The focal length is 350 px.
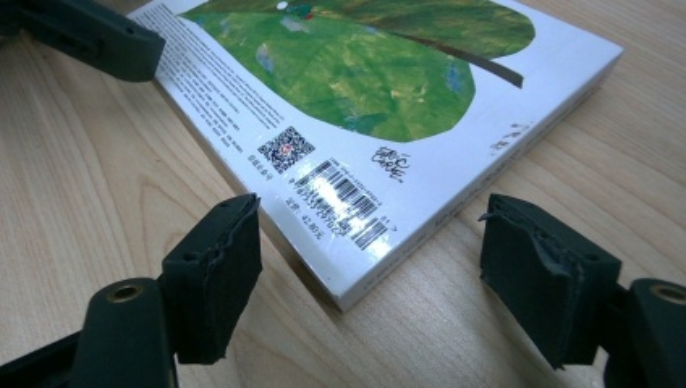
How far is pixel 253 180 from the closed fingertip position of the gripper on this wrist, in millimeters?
39

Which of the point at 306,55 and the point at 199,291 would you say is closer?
the point at 199,291

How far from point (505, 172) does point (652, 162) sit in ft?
0.155

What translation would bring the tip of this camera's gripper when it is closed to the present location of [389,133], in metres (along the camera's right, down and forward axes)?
(0.007, -0.027, 0.004)

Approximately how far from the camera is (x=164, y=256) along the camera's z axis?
119mm

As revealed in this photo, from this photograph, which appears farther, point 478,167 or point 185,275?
point 478,167

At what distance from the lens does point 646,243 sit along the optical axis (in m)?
0.103

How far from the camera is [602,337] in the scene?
2.50 inches

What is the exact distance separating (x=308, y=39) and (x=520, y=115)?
3.46 inches

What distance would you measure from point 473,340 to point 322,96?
3.66 inches

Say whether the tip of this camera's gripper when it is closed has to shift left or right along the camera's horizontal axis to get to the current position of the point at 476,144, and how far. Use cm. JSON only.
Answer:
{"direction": "right", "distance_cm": 3.3}

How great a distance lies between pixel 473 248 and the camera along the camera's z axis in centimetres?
10.8

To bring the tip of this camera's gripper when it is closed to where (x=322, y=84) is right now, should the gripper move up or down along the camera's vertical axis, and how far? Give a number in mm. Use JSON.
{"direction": "up", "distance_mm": 47}

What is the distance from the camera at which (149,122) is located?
0.496 feet

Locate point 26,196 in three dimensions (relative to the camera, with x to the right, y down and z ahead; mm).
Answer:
(-125, 1, 139)

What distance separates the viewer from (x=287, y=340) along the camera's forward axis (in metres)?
0.101

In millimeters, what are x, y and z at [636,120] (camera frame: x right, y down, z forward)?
(105, -26, 124)

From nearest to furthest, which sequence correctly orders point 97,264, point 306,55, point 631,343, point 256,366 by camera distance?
point 631,343 < point 256,366 < point 97,264 < point 306,55

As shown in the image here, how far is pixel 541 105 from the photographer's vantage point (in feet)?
0.375

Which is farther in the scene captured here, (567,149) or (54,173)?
(54,173)

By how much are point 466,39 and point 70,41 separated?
149mm

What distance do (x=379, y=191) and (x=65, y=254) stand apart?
113 mm

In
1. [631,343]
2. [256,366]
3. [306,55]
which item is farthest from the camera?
[306,55]

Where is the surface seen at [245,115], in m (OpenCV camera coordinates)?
(-0.036, -0.029, 0.130)

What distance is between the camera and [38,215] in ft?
0.438

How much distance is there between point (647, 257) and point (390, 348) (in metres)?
0.079

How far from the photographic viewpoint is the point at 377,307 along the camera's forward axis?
0.338 feet
